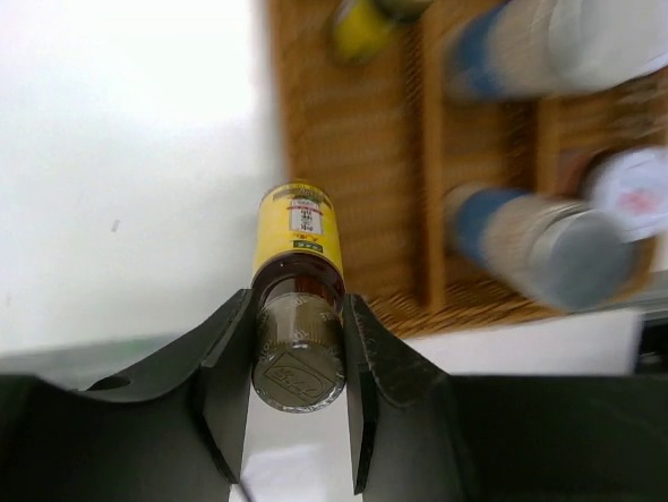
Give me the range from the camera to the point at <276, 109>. 34 cm.
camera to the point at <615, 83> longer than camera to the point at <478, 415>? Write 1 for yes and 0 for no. 1
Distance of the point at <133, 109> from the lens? 33 cm.
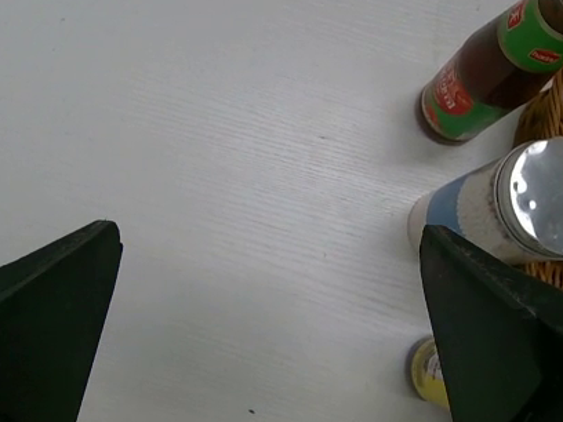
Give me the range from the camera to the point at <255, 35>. 41 cm.
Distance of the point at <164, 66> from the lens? 40 cm.
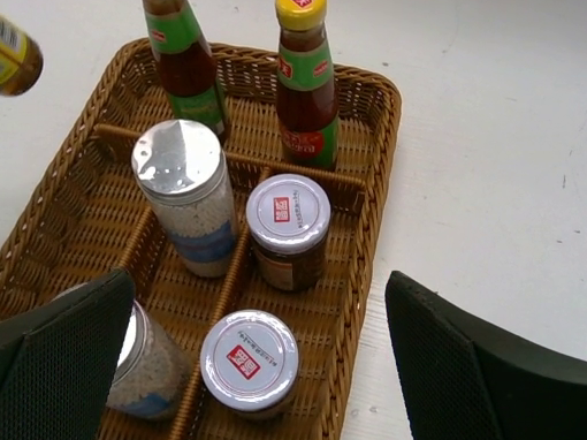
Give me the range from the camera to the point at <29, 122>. 50 cm.
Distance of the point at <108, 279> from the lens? 13 cm.
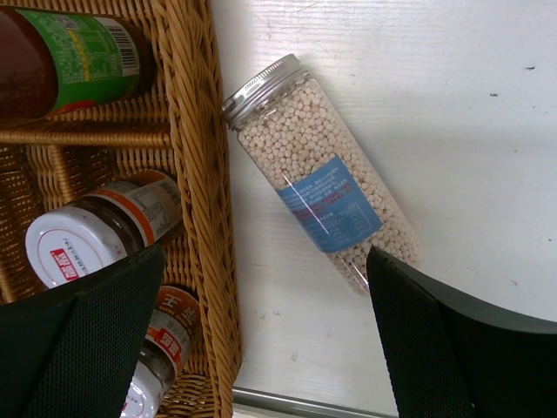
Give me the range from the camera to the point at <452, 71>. 21 cm.
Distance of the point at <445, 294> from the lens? 9 cm.
